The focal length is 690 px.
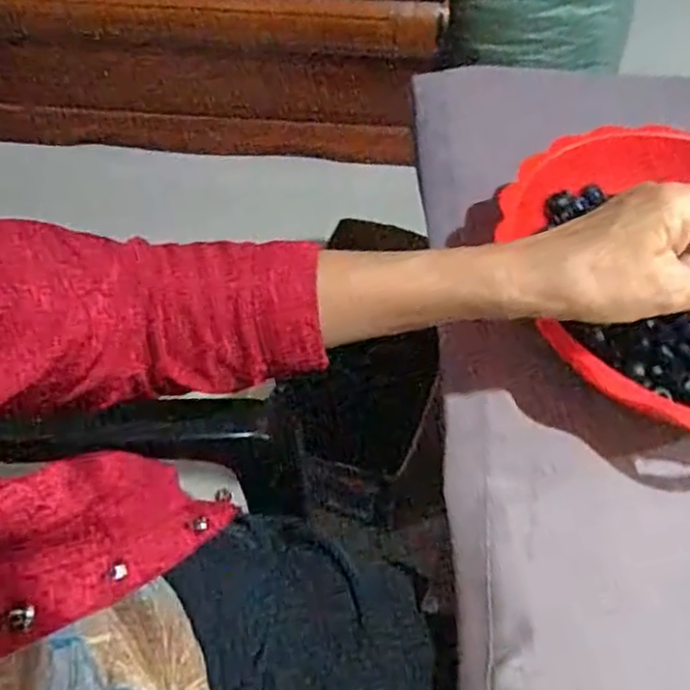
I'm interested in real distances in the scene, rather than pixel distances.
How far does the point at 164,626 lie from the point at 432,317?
21.2 centimetres

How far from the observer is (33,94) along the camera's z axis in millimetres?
1314

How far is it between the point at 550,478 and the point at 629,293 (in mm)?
154

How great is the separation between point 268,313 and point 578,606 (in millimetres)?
224

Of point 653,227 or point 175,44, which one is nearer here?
point 653,227

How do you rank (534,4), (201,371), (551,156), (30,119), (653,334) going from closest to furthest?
(201,371), (653,334), (551,156), (534,4), (30,119)

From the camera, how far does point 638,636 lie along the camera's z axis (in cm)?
37.9

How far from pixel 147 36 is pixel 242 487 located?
39.64 inches

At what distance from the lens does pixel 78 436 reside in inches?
17.24

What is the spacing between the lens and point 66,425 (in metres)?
0.437

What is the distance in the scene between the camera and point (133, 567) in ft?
1.244

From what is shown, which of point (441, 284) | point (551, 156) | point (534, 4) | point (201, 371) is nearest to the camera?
point (441, 284)

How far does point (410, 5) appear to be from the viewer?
1091 millimetres

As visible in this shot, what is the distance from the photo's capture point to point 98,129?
139.0 centimetres

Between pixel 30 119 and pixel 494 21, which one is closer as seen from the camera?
pixel 494 21

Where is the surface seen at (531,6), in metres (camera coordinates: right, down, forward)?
(0.319, -0.581, 1.110)

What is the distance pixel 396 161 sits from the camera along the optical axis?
54.83 inches

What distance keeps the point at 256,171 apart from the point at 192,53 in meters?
0.290

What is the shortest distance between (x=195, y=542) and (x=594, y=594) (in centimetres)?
22.3

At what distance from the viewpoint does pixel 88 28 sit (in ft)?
3.851

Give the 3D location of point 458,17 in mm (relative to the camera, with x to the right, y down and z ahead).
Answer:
(196, -567, 1124)

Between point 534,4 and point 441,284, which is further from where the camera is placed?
point 534,4

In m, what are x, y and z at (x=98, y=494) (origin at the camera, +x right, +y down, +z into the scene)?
(-0.137, 0.080, 0.400)
